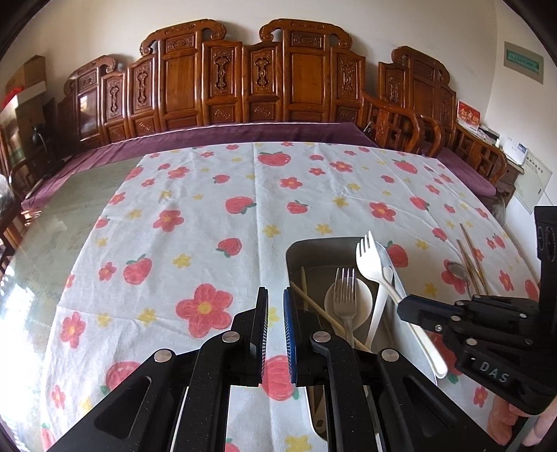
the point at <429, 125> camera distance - 73.5 cm
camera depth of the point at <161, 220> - 34.2 cm
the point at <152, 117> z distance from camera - 102.2 cm
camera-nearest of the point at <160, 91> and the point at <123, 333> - the point at <123, 333>
